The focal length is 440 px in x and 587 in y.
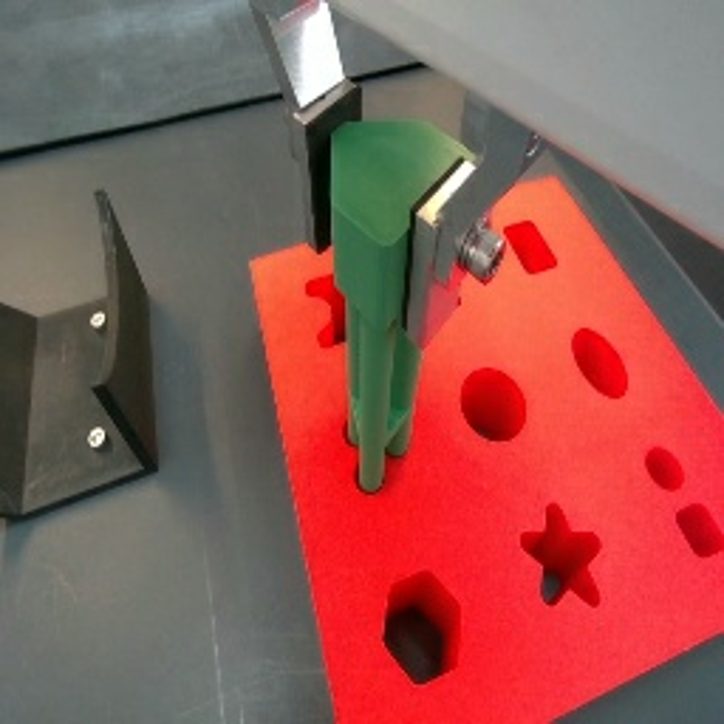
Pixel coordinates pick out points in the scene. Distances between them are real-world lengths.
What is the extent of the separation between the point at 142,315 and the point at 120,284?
0.04m

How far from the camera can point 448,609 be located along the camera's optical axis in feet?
0.67

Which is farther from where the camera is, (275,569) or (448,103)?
(448,103)

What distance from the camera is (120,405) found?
23.1 centimetres

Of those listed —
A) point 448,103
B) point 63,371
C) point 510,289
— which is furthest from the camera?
point 448,103

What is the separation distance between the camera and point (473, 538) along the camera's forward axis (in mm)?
206

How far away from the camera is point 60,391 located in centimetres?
29.1

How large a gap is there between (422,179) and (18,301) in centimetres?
34.8

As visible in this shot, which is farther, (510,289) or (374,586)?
(510,289)

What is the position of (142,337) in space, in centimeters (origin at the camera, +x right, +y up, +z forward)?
(-14.4, 1.2, 30.0)

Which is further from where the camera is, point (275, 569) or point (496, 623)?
point (275, 569)

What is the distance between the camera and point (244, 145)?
1.387 ft

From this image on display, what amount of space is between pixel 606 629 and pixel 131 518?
9.95 inches

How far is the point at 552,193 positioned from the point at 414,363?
201 millimetres

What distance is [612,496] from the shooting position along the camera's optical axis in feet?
0.71

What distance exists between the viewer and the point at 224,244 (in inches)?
14.32

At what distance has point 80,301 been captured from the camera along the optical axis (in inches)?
13.24

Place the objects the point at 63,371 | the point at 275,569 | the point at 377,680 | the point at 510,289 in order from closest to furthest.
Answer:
the point at 377,680 → the point at 275,569 → the point at 510,289 → the point at 63,371

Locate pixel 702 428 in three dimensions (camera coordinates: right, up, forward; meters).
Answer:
(0.185, -0.027, 0.232)

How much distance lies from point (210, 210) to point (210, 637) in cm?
26.1

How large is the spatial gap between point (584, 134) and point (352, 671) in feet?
0.56

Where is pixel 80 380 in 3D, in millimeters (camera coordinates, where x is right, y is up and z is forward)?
(-184, -9, 295)

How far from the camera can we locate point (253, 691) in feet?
0.73
